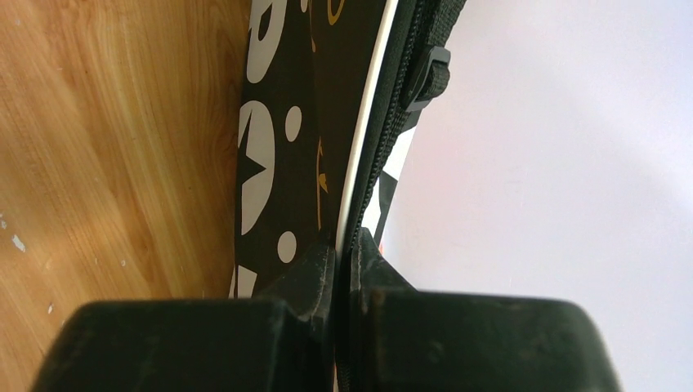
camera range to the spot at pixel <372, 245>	4.6 in
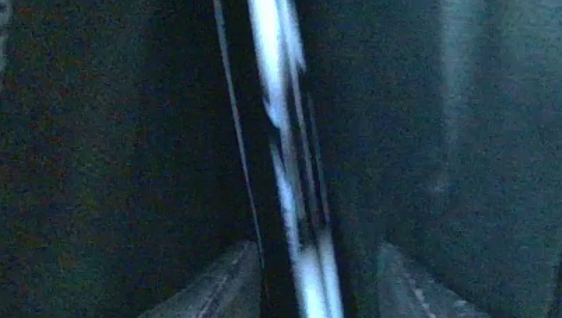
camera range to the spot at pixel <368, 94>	4.8 in
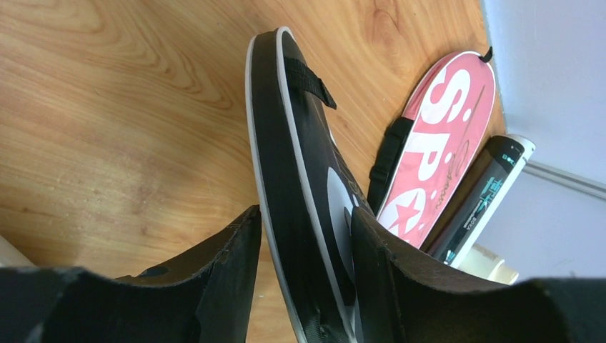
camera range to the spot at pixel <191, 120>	9.5 in
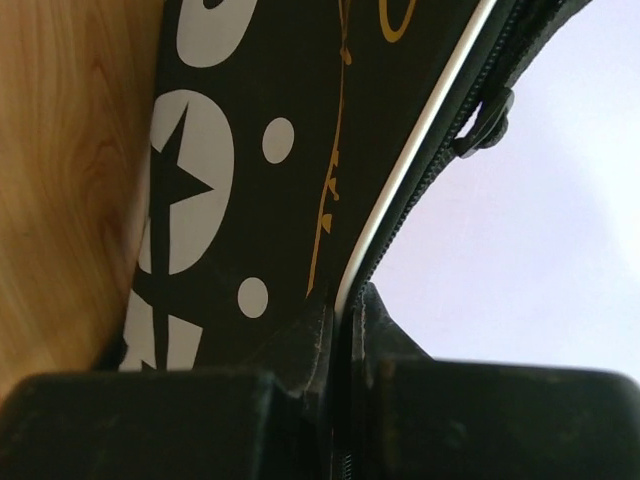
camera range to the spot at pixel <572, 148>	19.6 in
